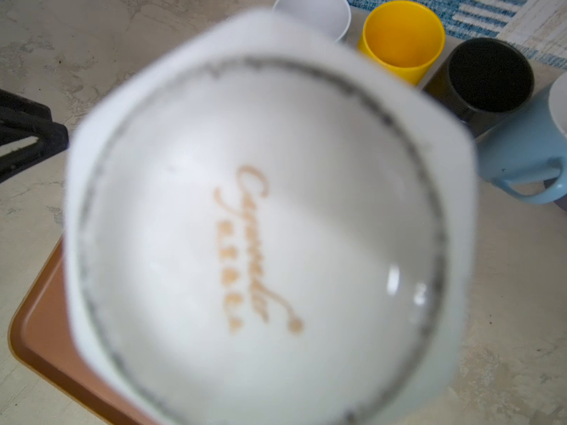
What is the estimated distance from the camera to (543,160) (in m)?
0.244

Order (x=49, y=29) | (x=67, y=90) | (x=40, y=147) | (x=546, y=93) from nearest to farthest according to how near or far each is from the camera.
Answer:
(x=40, y=147) → (x=546, y=93) → (x=67, y=90) → (x=49, y=29)

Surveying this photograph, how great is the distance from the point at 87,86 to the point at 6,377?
37.7cm

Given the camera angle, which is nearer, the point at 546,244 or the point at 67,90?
the point at 546,244

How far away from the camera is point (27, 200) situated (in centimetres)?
30.5

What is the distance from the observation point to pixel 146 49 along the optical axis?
0.361m

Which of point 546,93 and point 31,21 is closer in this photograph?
point 546,93

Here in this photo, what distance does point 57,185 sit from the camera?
31.1cm

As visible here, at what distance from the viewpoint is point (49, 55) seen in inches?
14.05

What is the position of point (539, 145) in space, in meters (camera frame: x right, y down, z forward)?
(0.236, -0.058, 0.240)

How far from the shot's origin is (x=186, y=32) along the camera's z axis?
0.368 m

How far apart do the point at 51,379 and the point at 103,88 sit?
0.367 metres

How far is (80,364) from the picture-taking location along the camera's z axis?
26.3cm

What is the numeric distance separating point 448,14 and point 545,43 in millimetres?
136

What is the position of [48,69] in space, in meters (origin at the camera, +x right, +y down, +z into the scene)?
(-0.376, -0.215, 0.351)

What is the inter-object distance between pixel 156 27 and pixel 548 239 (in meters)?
0.610

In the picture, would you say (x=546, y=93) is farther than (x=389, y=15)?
No

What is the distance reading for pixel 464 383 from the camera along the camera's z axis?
10.81 inches

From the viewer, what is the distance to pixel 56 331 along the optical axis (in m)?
0.269

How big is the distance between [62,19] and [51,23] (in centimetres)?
1.9

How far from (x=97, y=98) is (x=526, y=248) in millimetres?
606

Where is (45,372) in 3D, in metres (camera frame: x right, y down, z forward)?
(-0.271, 0.170, 0.254)

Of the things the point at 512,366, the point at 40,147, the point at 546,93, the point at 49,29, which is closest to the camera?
the point at 40,147
